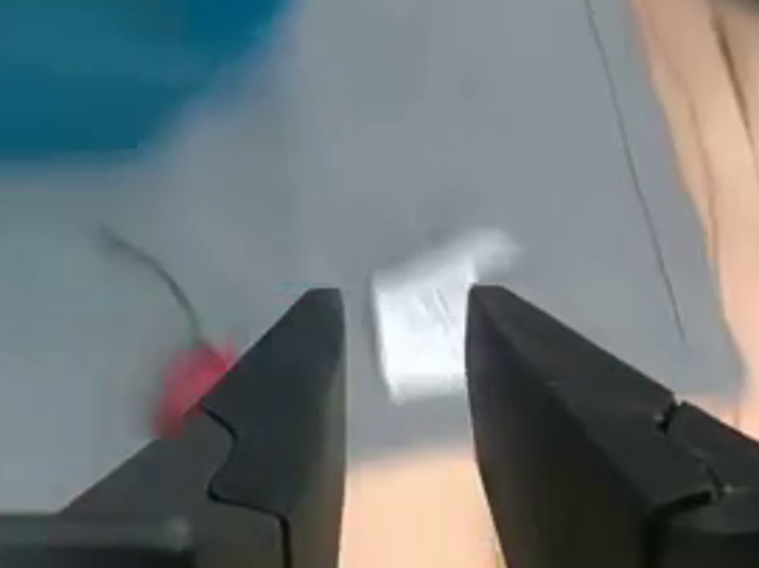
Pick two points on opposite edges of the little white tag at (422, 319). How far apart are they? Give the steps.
True size ~ 4.2 cm
Edges: (391, 397), (458, 234)
Size in pixels = sqrt((458 - 391)**2 + (397 - 234)**2) = 176 px
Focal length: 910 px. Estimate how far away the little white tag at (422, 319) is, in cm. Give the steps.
Distance from the camera = focal length * true size / size in pixels = 910 * 4.2 / 176 = 21.7 cm
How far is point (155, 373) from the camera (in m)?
0.186
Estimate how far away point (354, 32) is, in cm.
22.6
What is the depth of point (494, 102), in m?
0.232
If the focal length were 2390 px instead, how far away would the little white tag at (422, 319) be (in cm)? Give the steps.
Distance from the camera = focal length * true size / size in pixels = 2390 * 4.2 / 176 = 57.0 cm
